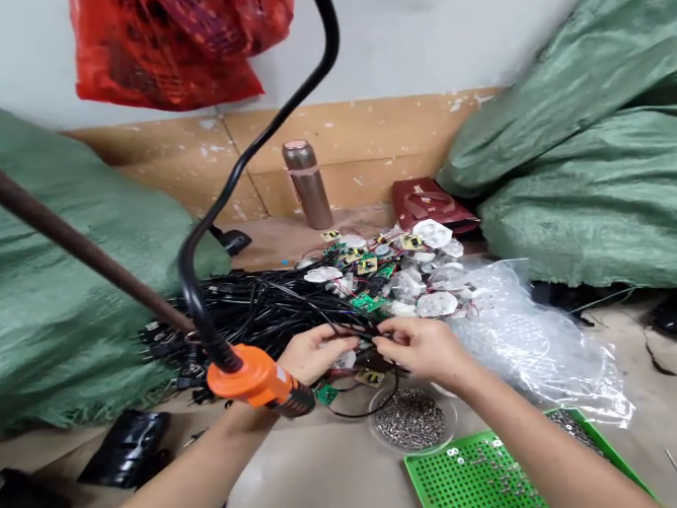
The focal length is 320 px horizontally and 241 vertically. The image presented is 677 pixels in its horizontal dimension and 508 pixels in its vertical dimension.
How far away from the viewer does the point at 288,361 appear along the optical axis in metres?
0.353

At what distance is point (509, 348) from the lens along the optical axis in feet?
1.329

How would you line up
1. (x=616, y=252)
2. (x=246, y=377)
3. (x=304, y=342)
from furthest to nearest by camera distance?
(x=616, y=252), (x=304, y=342), (x=246, y=377)

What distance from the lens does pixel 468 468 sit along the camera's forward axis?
0.357 metres

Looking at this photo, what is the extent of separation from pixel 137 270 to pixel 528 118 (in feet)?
2.242

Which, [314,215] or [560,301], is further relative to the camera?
[314,215]

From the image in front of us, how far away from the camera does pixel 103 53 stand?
1.639 ft

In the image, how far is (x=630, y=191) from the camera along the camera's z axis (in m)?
0.458

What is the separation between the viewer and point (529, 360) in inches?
15.45

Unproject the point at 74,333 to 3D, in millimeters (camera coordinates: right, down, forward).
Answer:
(-341, 140, 443)

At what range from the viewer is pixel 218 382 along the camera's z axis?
171mm

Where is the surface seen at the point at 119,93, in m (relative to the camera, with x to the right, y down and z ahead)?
(-0.315, -0.307, 0.538)

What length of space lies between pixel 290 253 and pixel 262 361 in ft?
2.082

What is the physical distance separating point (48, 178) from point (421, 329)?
530 mm

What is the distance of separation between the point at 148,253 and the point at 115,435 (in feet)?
1.148

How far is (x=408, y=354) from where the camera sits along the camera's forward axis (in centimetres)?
33.5

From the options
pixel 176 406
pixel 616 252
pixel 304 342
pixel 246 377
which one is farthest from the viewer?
pixel 176 406

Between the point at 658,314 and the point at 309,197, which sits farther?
the point at 309,197

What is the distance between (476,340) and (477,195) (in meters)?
0.443

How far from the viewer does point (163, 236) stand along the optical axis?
0.547m

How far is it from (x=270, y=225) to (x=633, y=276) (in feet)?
2.591

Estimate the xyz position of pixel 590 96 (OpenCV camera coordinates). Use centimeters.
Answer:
(36.5, -29.9, 46.0)
